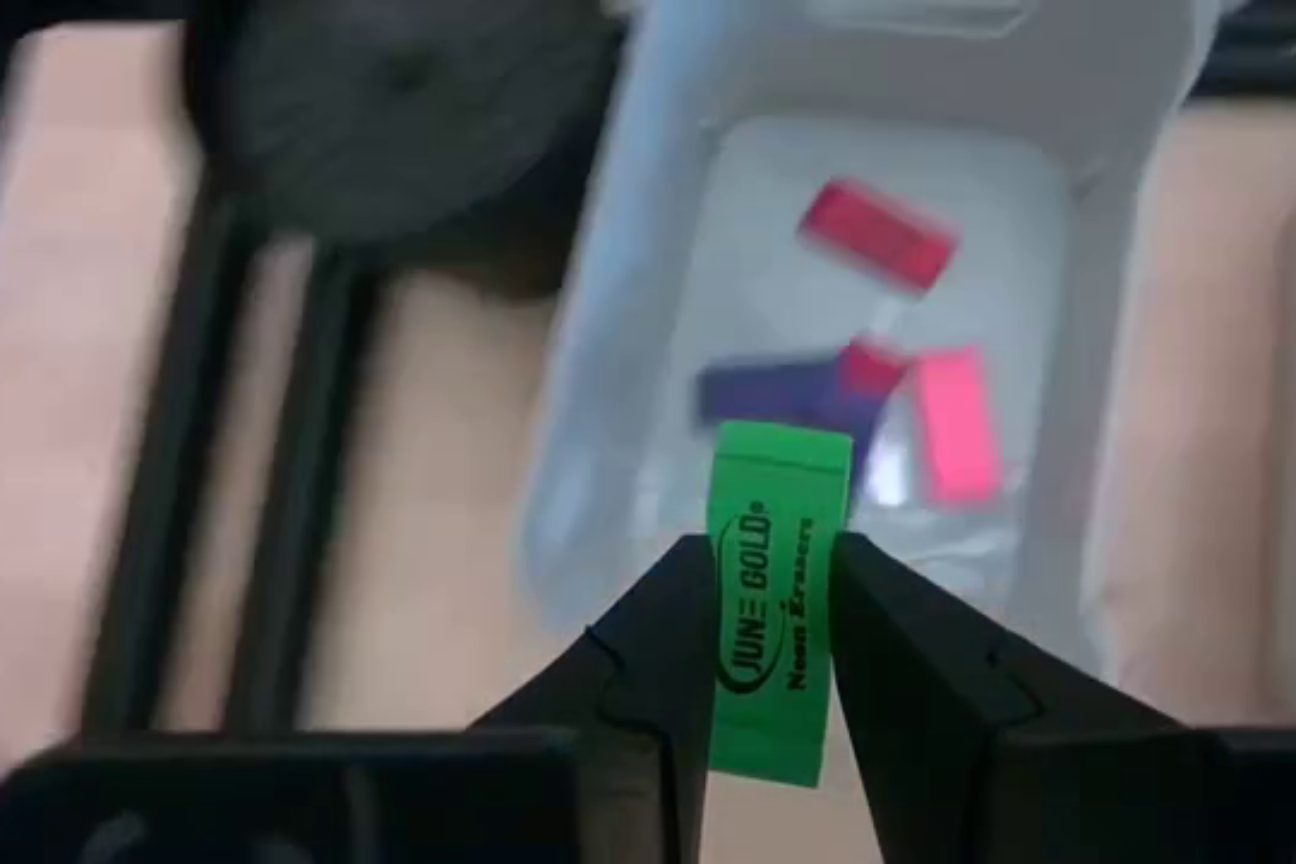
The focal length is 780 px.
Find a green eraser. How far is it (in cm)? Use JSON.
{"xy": [778, 577], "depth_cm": 10.8}
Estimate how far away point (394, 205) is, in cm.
18.7
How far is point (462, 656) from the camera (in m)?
0.264
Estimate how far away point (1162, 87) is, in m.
0.210
